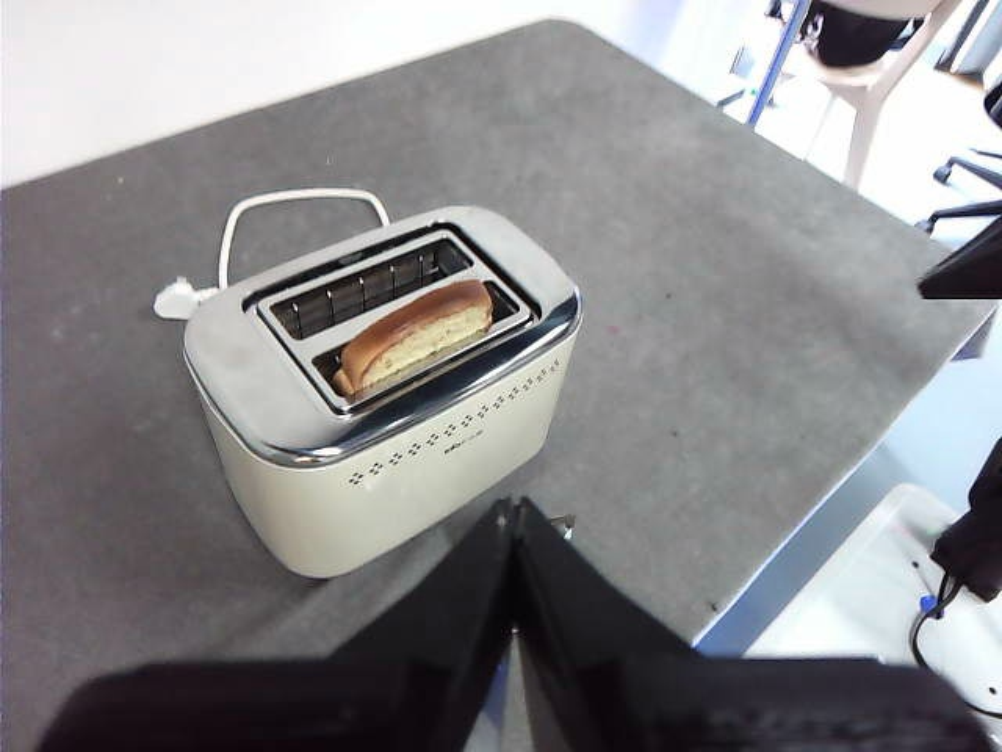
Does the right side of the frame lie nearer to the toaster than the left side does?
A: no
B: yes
A
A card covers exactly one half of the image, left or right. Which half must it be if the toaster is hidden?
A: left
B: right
A
